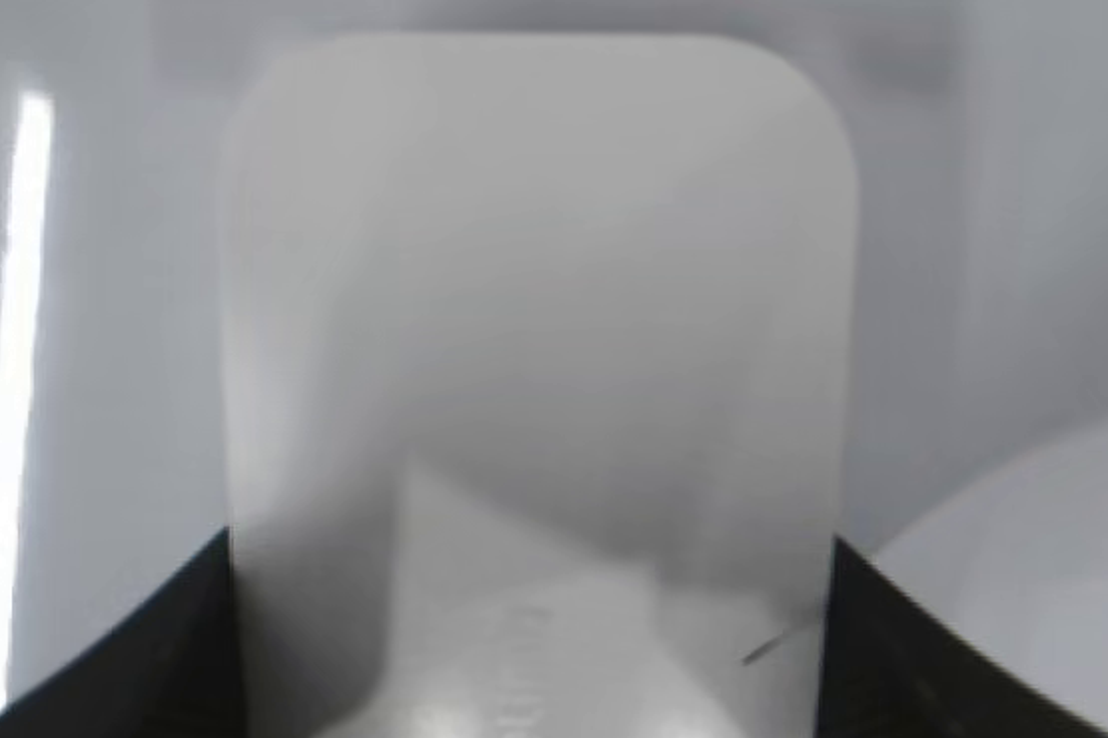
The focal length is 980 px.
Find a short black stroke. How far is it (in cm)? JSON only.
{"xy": [767, 645], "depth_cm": 10.0}
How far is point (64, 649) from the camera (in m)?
0.15
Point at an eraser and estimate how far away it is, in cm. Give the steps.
Pixel: (536, 431)
Edge pixels: (228, 461), (839, 461)
Apparent size = 839 - 228 = 611 px
Actual size ≈ 6.0 cm
Depth = focal length × actual size / apparent size = 980 × 6.0 / 611 = 9.6 cm
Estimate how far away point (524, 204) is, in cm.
9.2
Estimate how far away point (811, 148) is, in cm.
9.1
